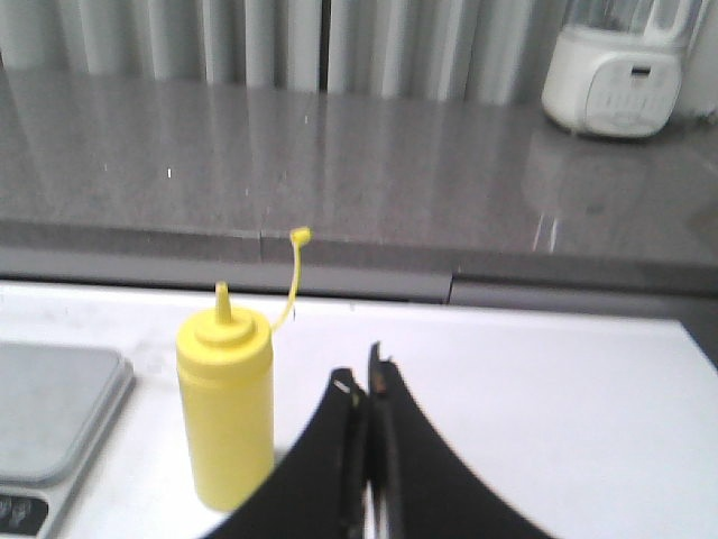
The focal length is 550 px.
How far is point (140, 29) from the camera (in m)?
1.12
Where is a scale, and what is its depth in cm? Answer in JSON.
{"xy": [63, 393], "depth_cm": 47.3}
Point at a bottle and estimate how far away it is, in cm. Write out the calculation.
Pixel: (226, 356)
Opposite edges: (177, 355), (271, 370)
Size in pixels = √((271 - 177)² + (370 - 355)²) = 95 px
Real size ≈ 6.1 cm
Depth = focal length · real size / size in pixels = 550 · 6.1 / 95 = 35.3 cm
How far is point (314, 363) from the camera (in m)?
0.57
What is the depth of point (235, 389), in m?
0.35
